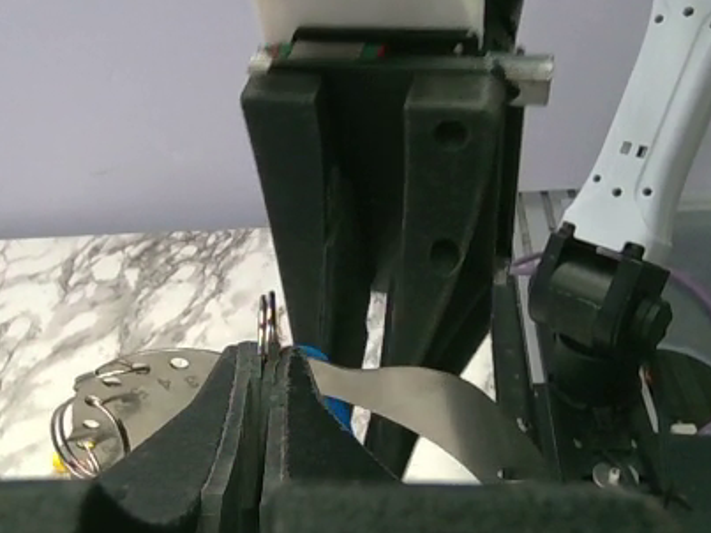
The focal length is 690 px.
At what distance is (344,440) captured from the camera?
0.092m

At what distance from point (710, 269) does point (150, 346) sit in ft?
1.794

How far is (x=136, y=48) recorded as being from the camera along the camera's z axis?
0.750 meters

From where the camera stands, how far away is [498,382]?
23.45 inches

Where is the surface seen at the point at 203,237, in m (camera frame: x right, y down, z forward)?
(-0.186, -0.035, 0.833)

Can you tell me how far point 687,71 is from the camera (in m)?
0.448

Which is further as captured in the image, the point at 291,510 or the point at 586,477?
the point at 586,477

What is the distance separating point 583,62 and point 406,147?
2.093 feet

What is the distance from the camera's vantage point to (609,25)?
0.717 meters

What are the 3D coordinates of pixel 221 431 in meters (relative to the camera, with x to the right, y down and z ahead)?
(-0.018, 0.023, 0.093)

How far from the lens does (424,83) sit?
16.7cm

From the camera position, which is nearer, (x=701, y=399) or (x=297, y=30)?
(x=297, y=30)

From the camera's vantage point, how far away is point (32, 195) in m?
0.875

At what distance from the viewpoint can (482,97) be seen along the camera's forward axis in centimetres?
16.1

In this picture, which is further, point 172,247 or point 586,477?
point 172,247

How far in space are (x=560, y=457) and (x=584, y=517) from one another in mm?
522

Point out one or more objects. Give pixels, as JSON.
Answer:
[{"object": "thin ring", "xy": [261, 318]}]

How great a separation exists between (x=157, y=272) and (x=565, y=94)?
1.606 feet
